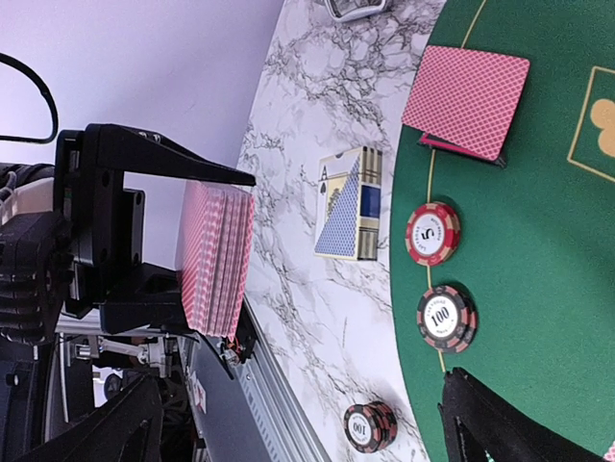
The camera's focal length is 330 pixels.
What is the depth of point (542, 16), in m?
0.132
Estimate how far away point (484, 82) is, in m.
0.164
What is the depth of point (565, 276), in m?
0.127
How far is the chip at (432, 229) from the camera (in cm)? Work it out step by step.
True size ≈ 4.0 cm
Endpoints: (432, 202), (432, 265)
Size in the image = 265 - 202 = 63 px
Depth = focal length · true size / size in the image = 330 · 4.0 / 63 = 21.0 cm
